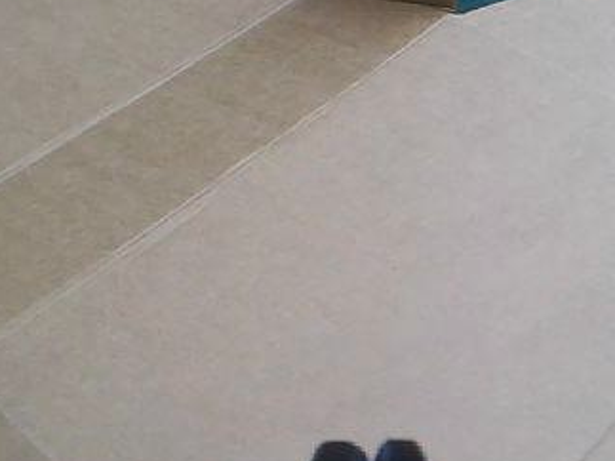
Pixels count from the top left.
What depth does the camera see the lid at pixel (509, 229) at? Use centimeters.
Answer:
It's 36.7 centimeters away.
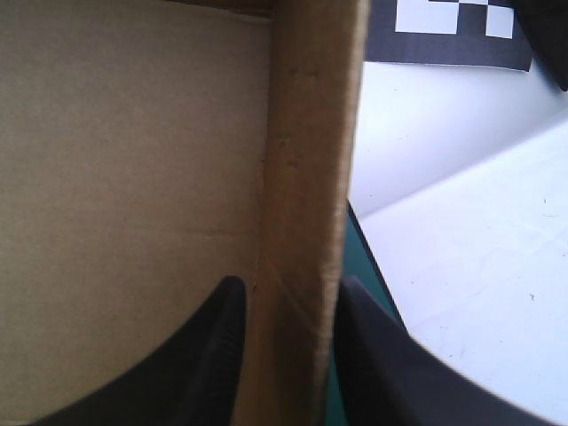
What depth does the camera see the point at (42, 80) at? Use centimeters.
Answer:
It's 16.0 centimeters away.
